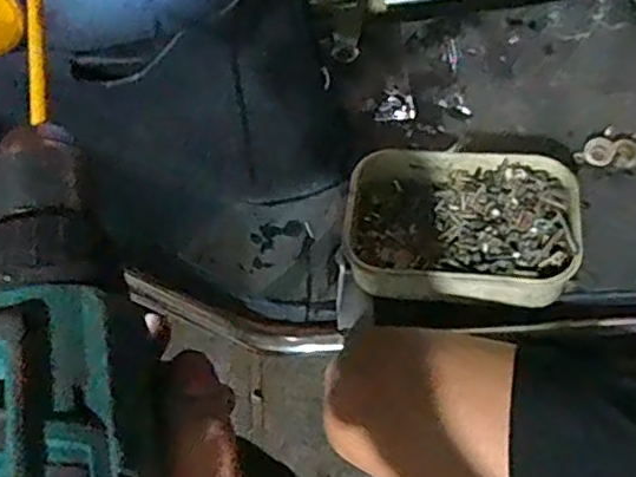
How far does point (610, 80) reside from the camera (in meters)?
0.699

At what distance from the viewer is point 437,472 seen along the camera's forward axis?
1.472 ft

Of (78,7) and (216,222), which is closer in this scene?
(78,7)

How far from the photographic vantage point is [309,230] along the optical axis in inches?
25.14

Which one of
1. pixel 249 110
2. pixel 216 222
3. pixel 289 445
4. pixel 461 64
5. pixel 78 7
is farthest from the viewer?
pixel 289 445

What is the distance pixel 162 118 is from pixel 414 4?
0.407 meters

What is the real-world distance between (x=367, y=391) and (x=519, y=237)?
0.613 feet

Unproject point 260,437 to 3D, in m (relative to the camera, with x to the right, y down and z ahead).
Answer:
(-0.070, 0.241, 0.844)

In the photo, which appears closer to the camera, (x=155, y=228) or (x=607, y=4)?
(x=155, y=228)

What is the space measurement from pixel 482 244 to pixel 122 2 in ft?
1.100

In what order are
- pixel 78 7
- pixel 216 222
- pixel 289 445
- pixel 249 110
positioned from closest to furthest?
pixel 78 7
pixel 249 110
pixel 216 222
pixel 289 445

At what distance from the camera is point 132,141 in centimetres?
50.1

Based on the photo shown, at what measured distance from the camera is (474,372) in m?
0.462

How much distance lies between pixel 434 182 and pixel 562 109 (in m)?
0.162

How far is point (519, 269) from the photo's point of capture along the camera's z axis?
53.7 centimetres

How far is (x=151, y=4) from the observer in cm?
36.2

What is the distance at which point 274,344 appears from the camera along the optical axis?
56.6cm

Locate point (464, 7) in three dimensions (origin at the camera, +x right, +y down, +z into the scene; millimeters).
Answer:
(160, -253, 777)

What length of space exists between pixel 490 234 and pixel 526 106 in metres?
0.189

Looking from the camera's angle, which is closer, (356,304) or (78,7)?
(78,7)

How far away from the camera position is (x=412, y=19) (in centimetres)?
77.9

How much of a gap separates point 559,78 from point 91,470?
65.0 centimetres

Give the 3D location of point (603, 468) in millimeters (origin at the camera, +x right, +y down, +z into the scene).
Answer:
(183, 147, 461)
